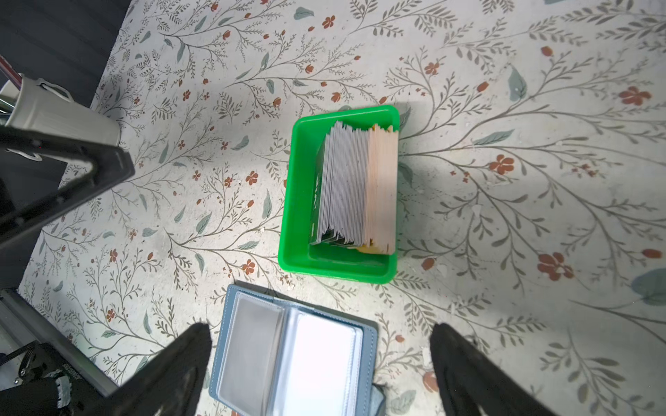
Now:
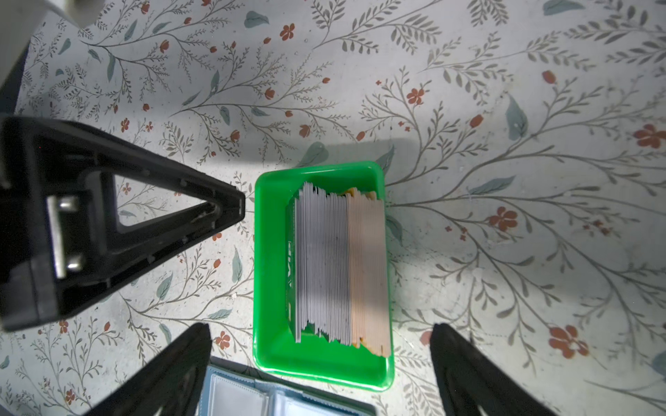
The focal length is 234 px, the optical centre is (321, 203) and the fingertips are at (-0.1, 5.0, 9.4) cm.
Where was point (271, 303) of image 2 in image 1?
[296, 226]
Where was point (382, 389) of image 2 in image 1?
[384, 280]
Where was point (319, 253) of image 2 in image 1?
[343, 173]
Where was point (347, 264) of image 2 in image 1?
[365, 181]
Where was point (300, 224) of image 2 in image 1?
[329, 152]
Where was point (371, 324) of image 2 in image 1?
[380, 228]
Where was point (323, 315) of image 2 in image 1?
[341, 221]
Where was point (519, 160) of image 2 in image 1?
[518, 117]
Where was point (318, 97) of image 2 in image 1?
[349, 71]
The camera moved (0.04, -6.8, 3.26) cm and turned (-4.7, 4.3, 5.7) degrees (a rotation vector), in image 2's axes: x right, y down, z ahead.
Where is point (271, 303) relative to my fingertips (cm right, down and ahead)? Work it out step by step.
In image 1: (296, 226)
Lens distortion: small
Corrected for the turn = (296, 226) rotated by (4.7, -4.3, -5.7) degrees = (280, 210)
Shift in y = 210 - 303 = -93 px
Pixels from centre = 210 - 203 = 7 px
Depth = (focal length * move down - pixels from centre * move ahead) / shift = (234 * (-6.8) - 7 * 3.26) / (-93) = (-1591.2 - 22.82) / (-93) = -1614.02 / (-93) = 17.4 cm
Right of the camera ~ -3.7 cm
Down from the camera ~ 7.0 cm
From the fingertips = (right, down, depth) - fingertips = (-3.7, 7.0, 17.4) - (-0.1, 5.0, 9.4) = (-3.6, 2.0, 8.0) cm
If I closed now, would that point be between the fingertips? no
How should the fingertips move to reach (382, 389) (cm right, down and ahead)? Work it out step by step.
In image 1: (384, 280)
Lens distortion: small
Corrected for the turn = (384, 280) rotated by (4.7, -4.3, -5.7) degrees = (370, 253)
Shift in y = 253 - 389 = -136 px
Pixels from centre = 253 - 203 = 50 px
Depth = (focal length * move down - pixels from centre * move ahead) / shift = (234 * (-6.8) - 50 * 3.26) / (-136) = (-1591.2 - 163) / (-136) = -1754.2 / (-136) = 12.9 cm
Right of the camera ~ 3.4 cm
Down from the camera ~ 9.6 cm
From the fingertips = (right, down, depth) - fingertips = (3.4, 9.6, 12.9) - (-0.1, 5.0, 9.4) = (3.5, 4.6, 3.5) cm
If I closed now, would that point be between the fingertips? no
